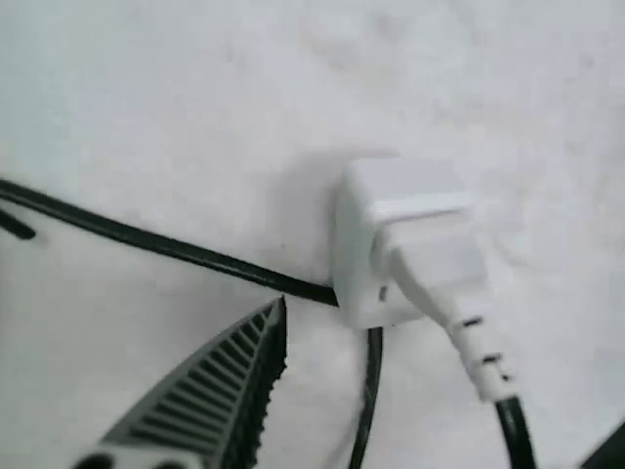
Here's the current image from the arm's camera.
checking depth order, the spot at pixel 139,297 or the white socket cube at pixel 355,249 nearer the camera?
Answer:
the white socket cube at pixel 355,249
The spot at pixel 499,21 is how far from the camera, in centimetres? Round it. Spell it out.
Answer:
twelve centimetres
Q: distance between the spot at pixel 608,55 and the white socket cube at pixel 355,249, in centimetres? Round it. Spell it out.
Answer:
nine centimetres
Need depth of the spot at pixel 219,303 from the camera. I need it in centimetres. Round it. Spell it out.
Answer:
fifteen centimetres
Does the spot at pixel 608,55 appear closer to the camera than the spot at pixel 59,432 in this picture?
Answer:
yes
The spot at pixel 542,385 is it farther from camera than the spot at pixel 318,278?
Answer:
yes
